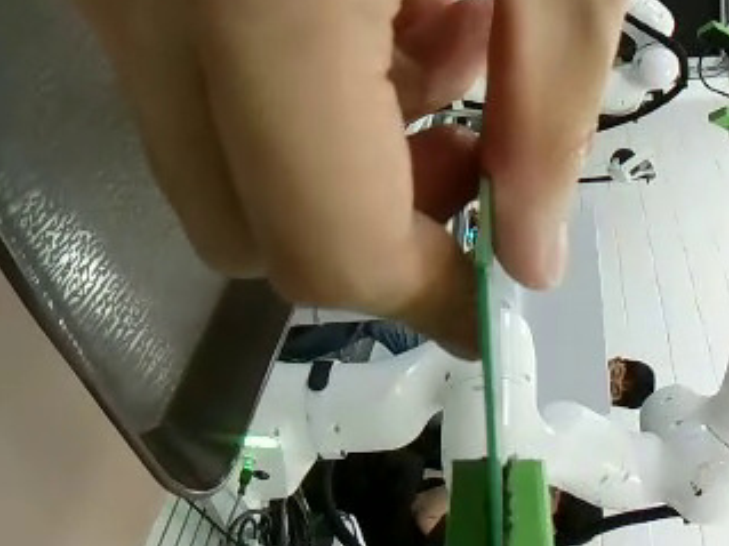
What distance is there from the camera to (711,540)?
2.646m

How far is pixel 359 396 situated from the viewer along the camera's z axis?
0.960m

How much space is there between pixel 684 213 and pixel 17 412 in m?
4.194

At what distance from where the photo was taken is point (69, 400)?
20.43 inches

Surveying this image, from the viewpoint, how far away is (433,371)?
0.962 metres

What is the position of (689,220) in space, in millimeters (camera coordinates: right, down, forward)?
(1712, -277, 4121)

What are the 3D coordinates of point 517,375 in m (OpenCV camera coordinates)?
(0.175, 0.119, 0.934)

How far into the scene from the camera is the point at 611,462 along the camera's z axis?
970 millimetres

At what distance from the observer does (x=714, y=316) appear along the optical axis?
355.8 centimetres

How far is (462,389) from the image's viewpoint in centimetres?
93.5

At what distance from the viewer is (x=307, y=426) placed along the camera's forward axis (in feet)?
3.176

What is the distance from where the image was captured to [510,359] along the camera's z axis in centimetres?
93.9

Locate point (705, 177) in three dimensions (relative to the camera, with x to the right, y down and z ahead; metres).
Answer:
(1.920, -0.546, 4.368)
